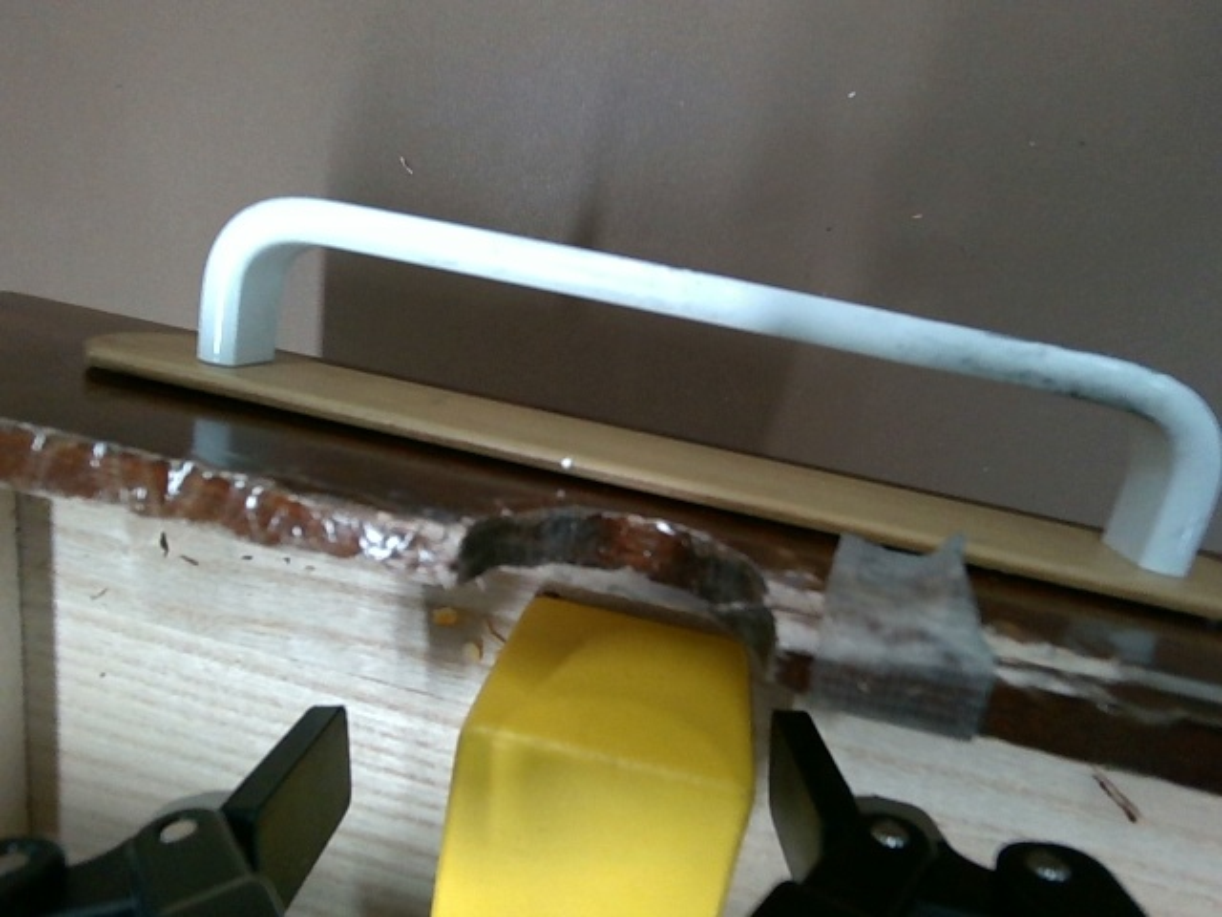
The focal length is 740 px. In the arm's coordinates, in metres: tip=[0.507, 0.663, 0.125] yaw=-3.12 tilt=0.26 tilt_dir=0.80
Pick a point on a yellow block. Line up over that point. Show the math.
Yellow block: pixel (602, 767)
Going straight down, the gripper lands at: (567, 730)
Gap right in the picture ≈ 0.016 m
Gap up in the picture ≈ 0.024 m (as if seen from straight overhead; perspective puts the point's pixel below the landing spot)
Picture right, in the arm's axes = (cos(yaw), sin(yaw)) = (cos(-3.12), sin(-3.12)) = (-1.000, -0.022)
Picture up, in the arm's axes = (-sin(yaw), cos(yaw)) = (0.022, -1.000)
Move = gap right × picture right + gap up × picture up = 0.016 × (-1.000, -0.022) + 0.024 × (0.022, -1.000) = (-0.015, -0.024) m
Goal = tip + move = (0.507, 0.663) + (-0.015, -0.024) = (0.492, 0.639) m
Length of the move = √((-0.015)² + (-0.024)²) = 0.028 m
Lined up already (within 0.02 m)? 0.028 ≥ 0.02, so no
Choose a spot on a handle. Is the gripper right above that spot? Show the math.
Handle: pixel (726, 308)
Going straight down, the gripper lands at: (567, 730)
Gap right in the picture ≈ 0.032 m
Gap up in the picture ≈ 0.094 m
Picture right, in the arm's axes = (cos(yaw), sin(yaw)) = (cos(-3.12), sin(-3.12)) = (-1.000, -0.022)
Picture up, in the arm's axes = (-sin(yaw), cos(yaw)) = (0.022, -1.000)
Move = gap right × picture right + gap up × picture up = 0.032 × (-1.000, -0.022) + 0.094 × (0.022, -1.000) = (-0.030, -0.095) m
Goal = tip + move = (0.507, 0.663) + (-0.030, -0.095) = (0.477, 0.568) m
Length of the move = √((-0.030)² + (-0.095)²) = 0.100 m
Lined up (within 0.02 m)? 0.100 ≥ 0.02, so no
